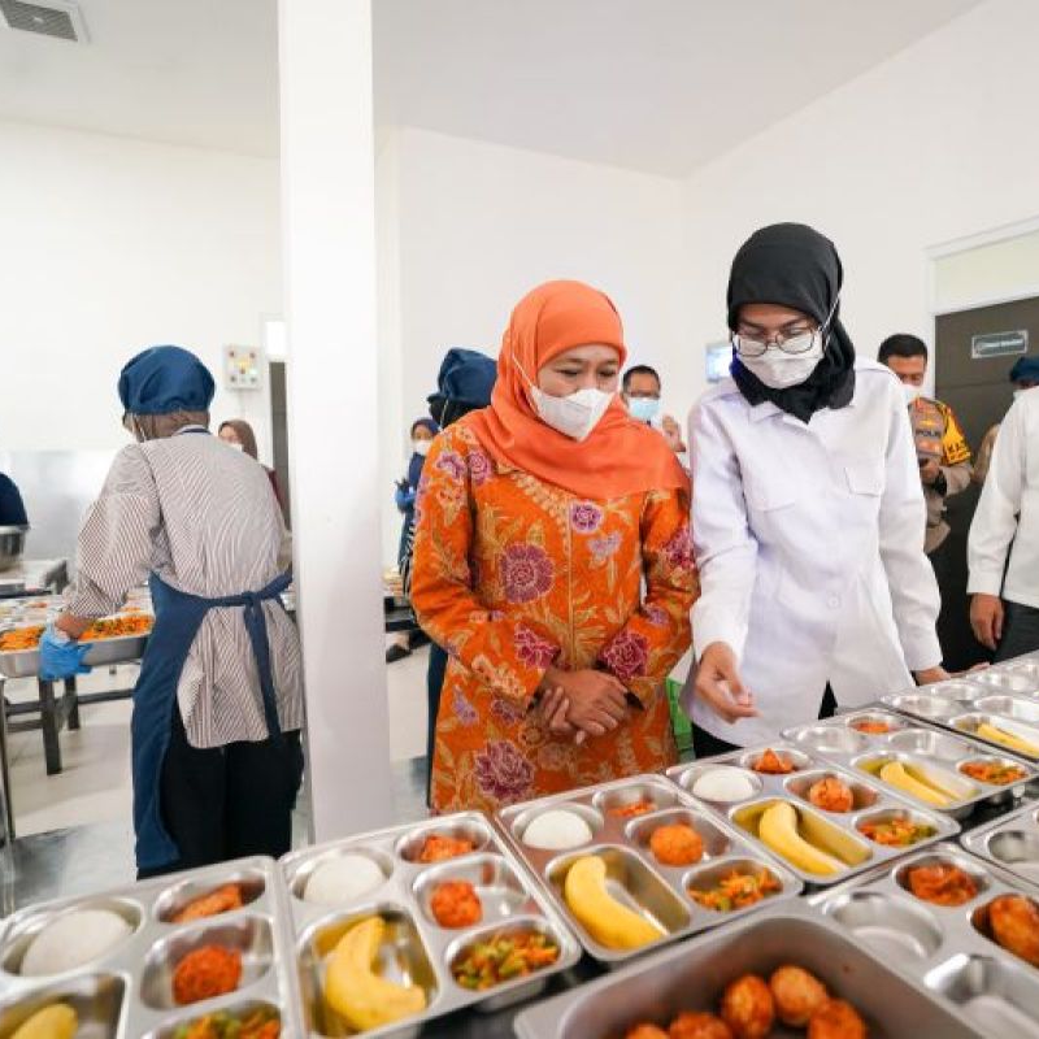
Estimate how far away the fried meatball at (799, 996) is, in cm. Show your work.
Endpoints: (770, 974), (815, 1013)
Actual size ≈ 5.7 cm
Apparent size = √((815 - 770)² + (1013 - 974)²) = 60 px
Focal length ≈ 730 px
Depth = focal length · actual size / apparent size = 730 · 5.7 / 60 = 69.3 cm
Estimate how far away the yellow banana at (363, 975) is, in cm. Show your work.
Endpoints: (346, 929), (398, 1023)
Actual size ≈ 10.1 cm
Apparent size = √((398 - 346)² + (1023 - 929)²) = 107 px
Depth = focal length · actual size / apparent size = 730 · 10.1 / 107 = 68.9 cm
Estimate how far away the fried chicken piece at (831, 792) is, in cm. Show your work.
Endpoints: (807, 796), (855, 796)
Actual size ≈ 7.2 cm
Apparent size = 855 - 807 = 48 px
Depth = focal length · actual size / apparent size = 730 · 7.2 / 48 = 109.5 cm
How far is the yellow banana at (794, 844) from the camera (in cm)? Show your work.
Endpoints: (768, 804), (831, 876)
Actual size ≈ 12.5 cm
Apparent size = √((831 - 768)² + (876 - 804)²) = 96 px
Depth = focal length · actual size / apparent size = 730 · 12.5 / 96 = 95.1 cm
